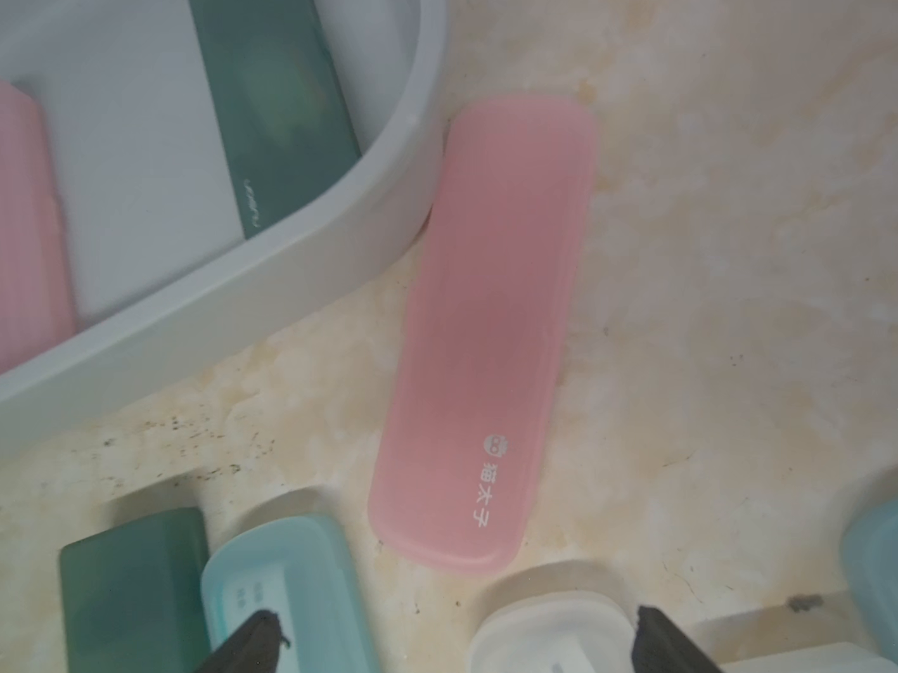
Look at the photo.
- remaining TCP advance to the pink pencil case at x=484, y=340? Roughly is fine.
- 5 in more.
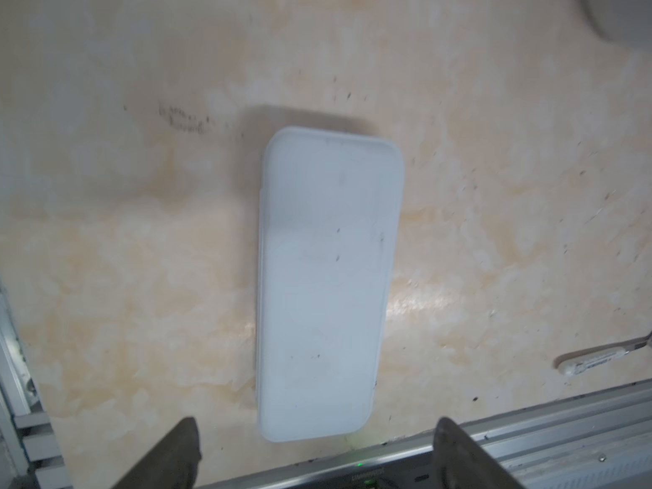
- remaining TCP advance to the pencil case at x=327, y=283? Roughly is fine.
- 4 in more.
